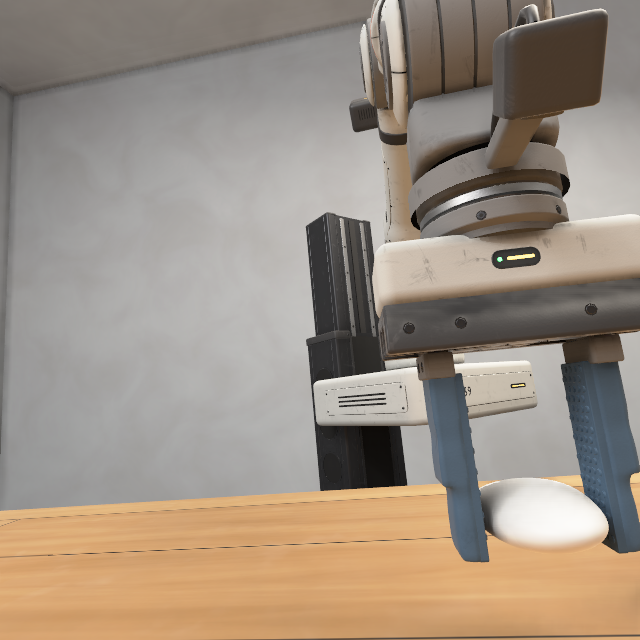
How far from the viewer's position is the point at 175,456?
6.998ft

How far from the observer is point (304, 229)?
2.22m

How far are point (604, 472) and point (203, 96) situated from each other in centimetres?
274.1

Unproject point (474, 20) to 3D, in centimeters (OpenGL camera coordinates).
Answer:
(6.6, 12.8, -18.4)

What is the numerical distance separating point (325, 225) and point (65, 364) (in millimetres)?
1981

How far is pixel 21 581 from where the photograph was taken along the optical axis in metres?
0.33

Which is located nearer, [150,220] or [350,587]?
[350,587]

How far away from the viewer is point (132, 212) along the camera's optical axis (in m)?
2.39

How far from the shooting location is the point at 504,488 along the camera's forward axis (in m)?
0.19

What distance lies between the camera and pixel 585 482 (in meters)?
0.19

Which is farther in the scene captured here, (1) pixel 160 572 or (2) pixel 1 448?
(2) pixel 1 448

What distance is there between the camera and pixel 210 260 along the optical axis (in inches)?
89.45

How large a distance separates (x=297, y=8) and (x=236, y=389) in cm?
199.2

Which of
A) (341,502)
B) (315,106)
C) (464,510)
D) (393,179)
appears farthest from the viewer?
(315,106)

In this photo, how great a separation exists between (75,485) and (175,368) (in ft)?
2.56

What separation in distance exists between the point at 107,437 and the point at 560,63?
2.48 metres

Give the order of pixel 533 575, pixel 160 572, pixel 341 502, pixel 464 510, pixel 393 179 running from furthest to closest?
1. pixel 393 179
2. pixel 341 502
3. pixel 160 572
4. pixel 533 575
5. pixel 464 510

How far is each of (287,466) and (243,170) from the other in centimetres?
155.0

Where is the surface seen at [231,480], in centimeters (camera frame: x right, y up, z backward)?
(-42.6, -77.2, -207.0)

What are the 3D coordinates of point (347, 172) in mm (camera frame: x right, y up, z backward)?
(142, 763, -2228)

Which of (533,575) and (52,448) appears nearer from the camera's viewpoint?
(533,575)

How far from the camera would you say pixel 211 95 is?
7.984 ft

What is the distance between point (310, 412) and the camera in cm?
206.2
